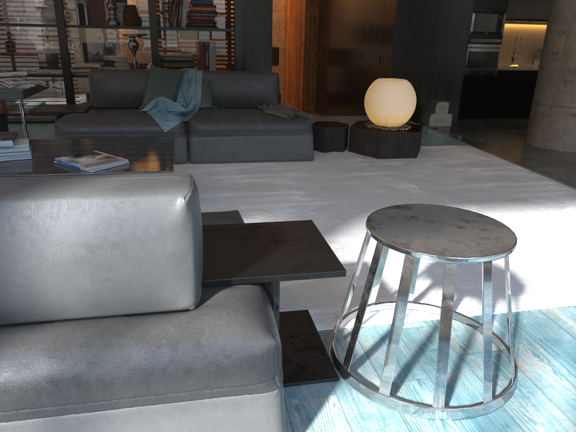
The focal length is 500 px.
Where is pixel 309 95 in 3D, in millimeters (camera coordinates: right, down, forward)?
(413, -2360, 9757)

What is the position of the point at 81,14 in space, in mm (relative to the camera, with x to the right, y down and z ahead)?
(-2379, -2321, 5757)

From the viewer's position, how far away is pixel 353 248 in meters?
2.54

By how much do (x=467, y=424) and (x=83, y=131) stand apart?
3396 mm

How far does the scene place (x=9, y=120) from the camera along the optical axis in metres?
5.59

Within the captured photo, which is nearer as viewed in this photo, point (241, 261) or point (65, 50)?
point (241, 261)

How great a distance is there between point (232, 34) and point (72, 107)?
104 inches

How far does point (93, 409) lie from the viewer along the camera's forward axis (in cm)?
111

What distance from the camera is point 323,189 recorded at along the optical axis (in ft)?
11.4

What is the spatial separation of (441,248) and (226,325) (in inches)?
25.1

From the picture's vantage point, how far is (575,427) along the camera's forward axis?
1.42 metres

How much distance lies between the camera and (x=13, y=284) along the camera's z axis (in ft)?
3.67

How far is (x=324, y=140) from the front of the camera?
177 inches

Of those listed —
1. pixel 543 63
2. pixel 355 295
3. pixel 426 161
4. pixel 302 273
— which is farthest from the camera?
pixel 543 63

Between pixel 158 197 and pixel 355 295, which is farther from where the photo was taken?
pixel 355 295

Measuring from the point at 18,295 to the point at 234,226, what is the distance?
0.76 meters

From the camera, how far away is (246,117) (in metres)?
4.07

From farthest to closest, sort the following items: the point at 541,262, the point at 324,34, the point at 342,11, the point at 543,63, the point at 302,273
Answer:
the point at 324,34 > the point at 342,11 > the point at 543,63 > the point at 541,262 > the point at 302,273

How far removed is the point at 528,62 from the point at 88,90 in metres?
8.76

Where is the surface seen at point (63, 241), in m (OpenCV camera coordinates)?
(-0.50, 0.06, 1.12)

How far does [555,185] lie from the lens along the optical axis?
3716 mm

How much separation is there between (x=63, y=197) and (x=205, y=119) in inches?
117

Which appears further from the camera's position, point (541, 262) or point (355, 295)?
point (541, 262)
